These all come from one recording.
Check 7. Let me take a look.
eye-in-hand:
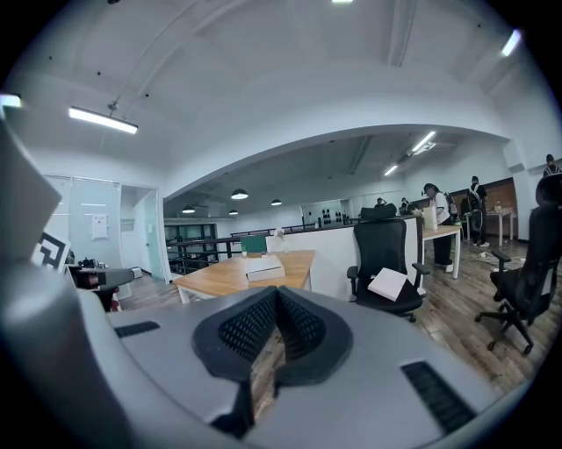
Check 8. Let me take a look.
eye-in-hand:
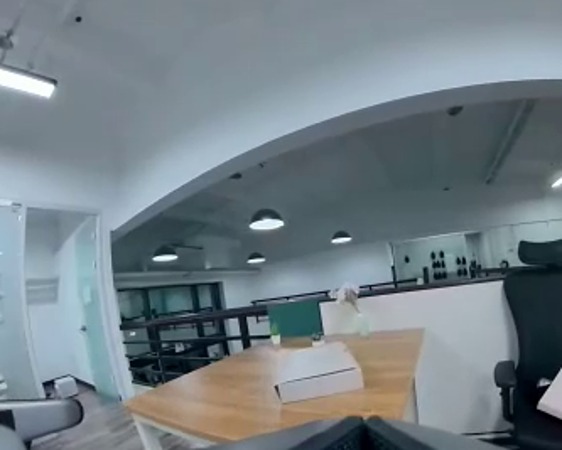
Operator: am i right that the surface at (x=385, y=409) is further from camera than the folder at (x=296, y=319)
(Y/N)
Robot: N.
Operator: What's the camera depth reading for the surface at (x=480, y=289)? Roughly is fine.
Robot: Approximately 1.0 metres.
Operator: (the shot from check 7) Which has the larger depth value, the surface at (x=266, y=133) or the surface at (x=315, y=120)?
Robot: The surface at (x=266, y=133).
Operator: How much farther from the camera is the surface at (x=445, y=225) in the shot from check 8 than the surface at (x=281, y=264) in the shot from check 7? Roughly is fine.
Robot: 4.1 metres.
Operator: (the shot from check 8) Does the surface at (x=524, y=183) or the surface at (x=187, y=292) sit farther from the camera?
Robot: The surface at (x=187, y=292).
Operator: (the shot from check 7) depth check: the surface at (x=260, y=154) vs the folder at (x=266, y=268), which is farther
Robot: The surface at (x=260, y=154).
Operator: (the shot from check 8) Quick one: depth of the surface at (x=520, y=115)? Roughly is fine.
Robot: Approximately 2.7 metres.
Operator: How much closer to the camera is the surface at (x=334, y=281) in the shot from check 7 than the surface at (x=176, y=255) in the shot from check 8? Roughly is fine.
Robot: 4.4 metres.
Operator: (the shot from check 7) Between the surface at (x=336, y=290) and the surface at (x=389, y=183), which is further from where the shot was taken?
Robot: The surface at (x=389, y=183).
